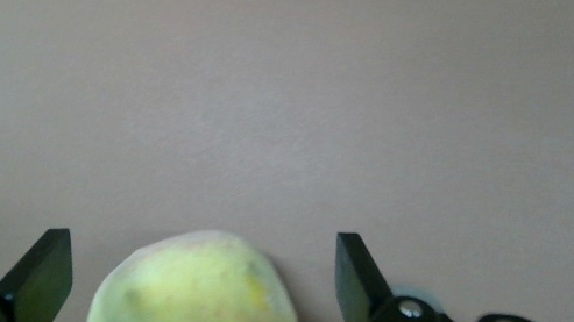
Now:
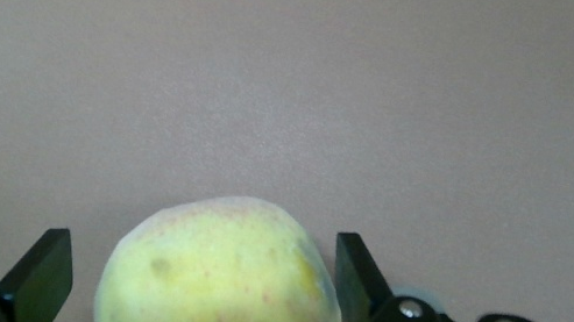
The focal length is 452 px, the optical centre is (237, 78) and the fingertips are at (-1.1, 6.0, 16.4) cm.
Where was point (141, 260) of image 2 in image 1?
[117, 292]
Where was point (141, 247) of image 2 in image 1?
[118, 281]
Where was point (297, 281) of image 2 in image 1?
[246, 297]
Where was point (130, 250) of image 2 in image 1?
[111, 284]
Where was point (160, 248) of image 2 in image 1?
[132, 280]
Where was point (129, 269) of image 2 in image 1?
[109, 300]
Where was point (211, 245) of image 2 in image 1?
[173, 274]
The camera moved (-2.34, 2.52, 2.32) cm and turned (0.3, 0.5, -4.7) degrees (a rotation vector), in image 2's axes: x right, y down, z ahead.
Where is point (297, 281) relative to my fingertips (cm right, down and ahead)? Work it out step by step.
Same point in image 1: (246, 297)
Lens distortion: small
Corrected for the turn = (246, 297) rotated by (-0.3, -0.5, 4.7) degrees = (224, 300)
Disparity in x = 224 − 297 = -73 px
Pixels from centre = 224 − 237 = -13 px
Depth = (focal length × move right − pixels from centre × move ahead) / disparity = (452 × (-2.34) − (-13) × 2.32) / (-73) = (-1057.68 − (-30.16)) / (-73) = -1027.52 / (-73) = 14.1 cm
Right of the camera = (x − centre x) × depth / focal length = (297 − 237) × 14.1 / 452 = 1.9 cm
Down from the camera = (y − centre y) × depth / focal length = (281 − 78) × 14.1 / 452 = 6.3 cm
Offset = (right, down, depth) − fingertips = (1.9, 6.3, 14.1) − (-1.1, 6.0, 16.4) = (3.0, 0.3, -2.3) cm
Between the fingers? maybe
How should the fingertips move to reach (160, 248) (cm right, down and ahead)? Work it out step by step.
Same point in image 1: (132, 280)
Lens distortion: small
Corrected for the turn = (132, 280) rotated by (-0.3, -0.5, 4.7) degrees = (111, 274)
Disparity in x = 111 − 160 = -49 px
Pixels from centre = 111 − 237 = -126 px
Depth = (focal length × move right − pixels from centre × move ahead) / disparity = (452 × (-2.34) − (-126) × 2.32) / (-49) = (-1057.68 − (-292.32)) / (-49) = -765.36 / (-49) = 15.6 cm
Right of the camera = (x − centre x) × depth / focal length = (160 − 237) × 15.6 / 452 = -2.7 cm
Down from the camera = (y − centre y) × depth / focal length = (248 − 78) × 15.6 / 452 = 5.9 cm
Offset = (right, down, depth) − fingertips = (-2.7, 5.9, 15.6) − (-1.1, 6.0, 16.4) = (-1.6, -0.1, -0.8) cm
Between the fingers? yes
